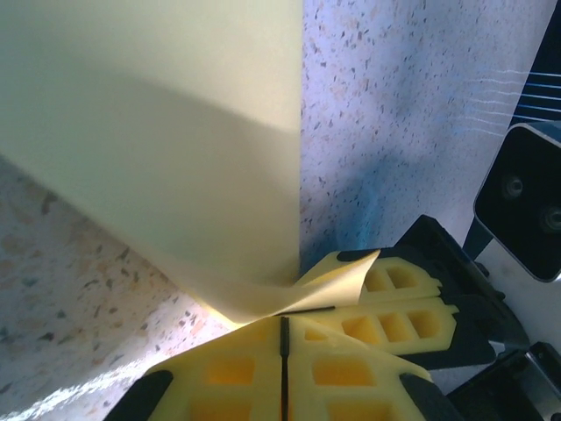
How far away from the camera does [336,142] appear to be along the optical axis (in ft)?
0.439

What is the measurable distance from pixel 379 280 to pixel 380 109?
7.8 cm

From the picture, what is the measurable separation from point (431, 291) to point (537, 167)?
5.4 cm

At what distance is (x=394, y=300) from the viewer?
12.0cm

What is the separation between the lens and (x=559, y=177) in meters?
0.103

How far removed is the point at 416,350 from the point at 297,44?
0.323 ft

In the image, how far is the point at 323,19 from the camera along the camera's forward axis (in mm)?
104

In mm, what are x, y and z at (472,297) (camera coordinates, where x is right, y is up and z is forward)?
(70, -32, 124)

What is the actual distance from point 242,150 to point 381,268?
74mm

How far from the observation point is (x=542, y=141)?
107 millimetres

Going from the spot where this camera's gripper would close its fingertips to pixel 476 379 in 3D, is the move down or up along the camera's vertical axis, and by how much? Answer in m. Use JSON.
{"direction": "down", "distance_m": 0.030}

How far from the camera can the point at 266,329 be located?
0.082 meters

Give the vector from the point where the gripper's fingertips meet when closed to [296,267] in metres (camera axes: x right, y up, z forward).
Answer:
(0.005, 0.011, 0.046)

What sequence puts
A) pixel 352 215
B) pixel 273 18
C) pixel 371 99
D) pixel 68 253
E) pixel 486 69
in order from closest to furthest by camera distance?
pixel 68 253 → pixel 273 18 → pixel 371 99 → pixel 352 215 → pixel 486 69

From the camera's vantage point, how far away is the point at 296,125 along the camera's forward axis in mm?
110

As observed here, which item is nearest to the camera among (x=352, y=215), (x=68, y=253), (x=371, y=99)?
(x=68, y=253)

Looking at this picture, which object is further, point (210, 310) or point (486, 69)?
point (486, 69)

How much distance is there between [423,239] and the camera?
16.0cm

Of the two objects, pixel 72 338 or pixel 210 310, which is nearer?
pixel 72 338

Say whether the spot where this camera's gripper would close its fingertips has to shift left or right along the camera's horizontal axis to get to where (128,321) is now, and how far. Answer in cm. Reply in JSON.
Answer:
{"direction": "left", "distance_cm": 3.9}

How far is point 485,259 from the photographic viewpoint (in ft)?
0.501

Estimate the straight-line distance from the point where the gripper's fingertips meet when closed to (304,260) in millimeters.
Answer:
55

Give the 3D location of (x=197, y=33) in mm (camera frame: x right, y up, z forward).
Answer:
(-18, 38, 73)

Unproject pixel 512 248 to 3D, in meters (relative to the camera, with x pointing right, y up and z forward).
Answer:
(0.084, -0.014, 0.122)

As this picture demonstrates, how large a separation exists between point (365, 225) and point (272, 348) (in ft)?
0.422

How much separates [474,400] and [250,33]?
14.6cm

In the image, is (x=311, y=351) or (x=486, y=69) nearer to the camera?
(x=311, y=351)
